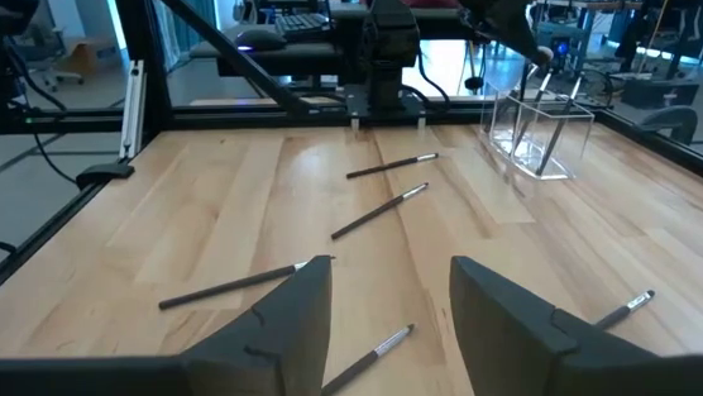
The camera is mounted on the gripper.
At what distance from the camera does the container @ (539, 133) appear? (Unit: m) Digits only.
0.537
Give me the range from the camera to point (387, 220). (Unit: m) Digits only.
0.413
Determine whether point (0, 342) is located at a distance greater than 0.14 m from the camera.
yes
